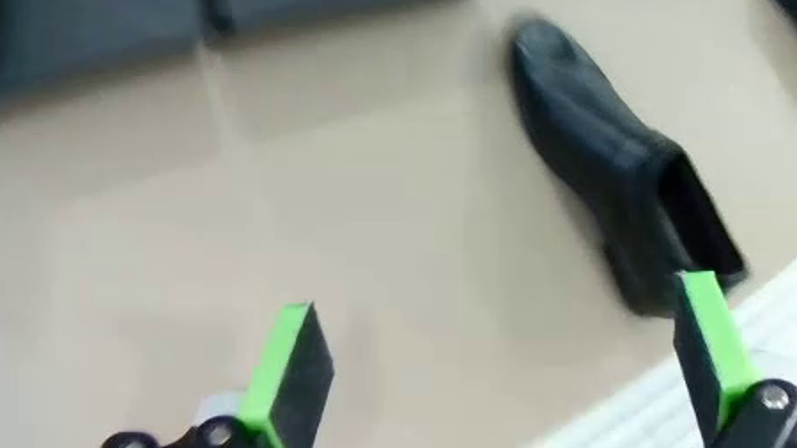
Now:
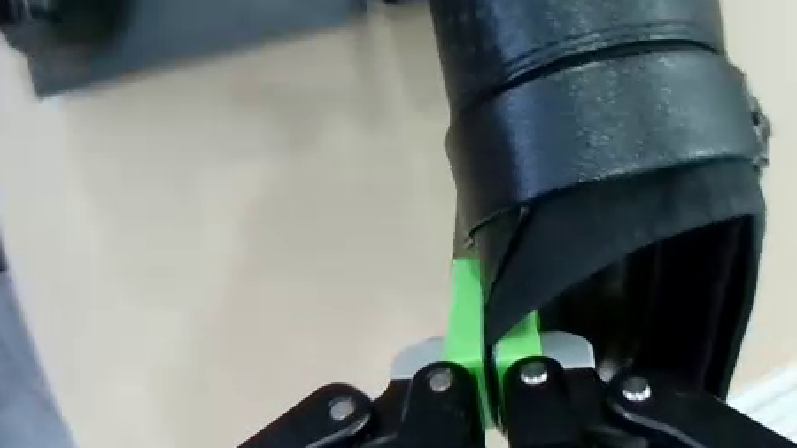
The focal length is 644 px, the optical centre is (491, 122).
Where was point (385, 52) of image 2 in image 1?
[227, 90]
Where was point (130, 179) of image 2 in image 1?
out of view
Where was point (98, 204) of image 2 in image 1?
out of view
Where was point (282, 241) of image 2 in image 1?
[143, 270]
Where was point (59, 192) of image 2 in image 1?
out of view
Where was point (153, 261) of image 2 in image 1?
[22, 298]
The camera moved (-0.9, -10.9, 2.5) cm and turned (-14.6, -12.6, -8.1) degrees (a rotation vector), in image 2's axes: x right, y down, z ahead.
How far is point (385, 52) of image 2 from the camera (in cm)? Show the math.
In image 1: (227, 90)
Lens distortion: too large to triangulate
Depth by eye ≈ 41.6 cm
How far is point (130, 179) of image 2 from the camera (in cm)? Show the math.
In image 1: out of view, so can't triangulate
Depth by eye ≈ 37.4 cm
